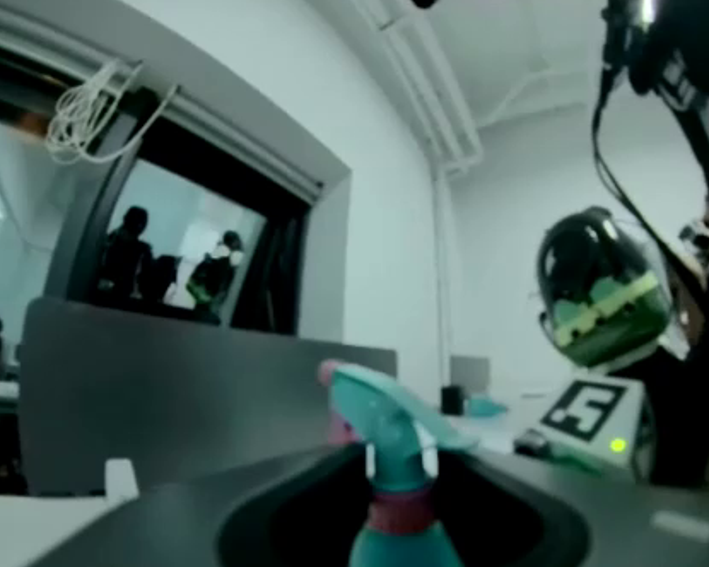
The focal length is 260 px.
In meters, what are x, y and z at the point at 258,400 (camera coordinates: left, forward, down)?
(0.168, 0.407, 0.194)

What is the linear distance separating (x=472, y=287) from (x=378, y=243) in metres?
1.192

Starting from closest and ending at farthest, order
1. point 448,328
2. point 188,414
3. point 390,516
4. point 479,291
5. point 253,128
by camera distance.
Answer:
point 390,516
point 188,414
point 253,128
point 448,328
point 479,291

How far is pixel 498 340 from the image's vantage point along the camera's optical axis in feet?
5.707

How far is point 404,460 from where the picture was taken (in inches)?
3.33

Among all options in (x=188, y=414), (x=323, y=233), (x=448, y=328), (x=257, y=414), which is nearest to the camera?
(x=188, y=414)

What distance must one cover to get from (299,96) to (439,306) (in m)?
1.467

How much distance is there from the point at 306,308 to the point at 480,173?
215.7cm

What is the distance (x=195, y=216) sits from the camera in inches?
39.11

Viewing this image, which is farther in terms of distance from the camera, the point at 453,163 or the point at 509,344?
the point at 453,163

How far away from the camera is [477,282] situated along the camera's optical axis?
196.2 centimetres

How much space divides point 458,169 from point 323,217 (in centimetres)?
167.5

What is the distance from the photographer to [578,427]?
10.9 cm

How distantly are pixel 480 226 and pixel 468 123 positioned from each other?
85.4 cm

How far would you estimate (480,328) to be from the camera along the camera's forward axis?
184.5 cm

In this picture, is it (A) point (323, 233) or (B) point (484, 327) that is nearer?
(A) point (323, 233)

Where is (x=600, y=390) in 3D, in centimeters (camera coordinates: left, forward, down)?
(-16.9, 11.9, 7.1)

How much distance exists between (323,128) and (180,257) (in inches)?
29.01

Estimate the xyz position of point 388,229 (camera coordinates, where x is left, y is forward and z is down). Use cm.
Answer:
(-16.8, 129.1, -27.4)

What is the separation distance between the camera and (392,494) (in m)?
0.081

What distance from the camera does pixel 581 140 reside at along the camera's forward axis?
1673 millimetres

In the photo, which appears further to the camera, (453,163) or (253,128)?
(453,163)

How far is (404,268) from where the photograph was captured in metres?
1.363
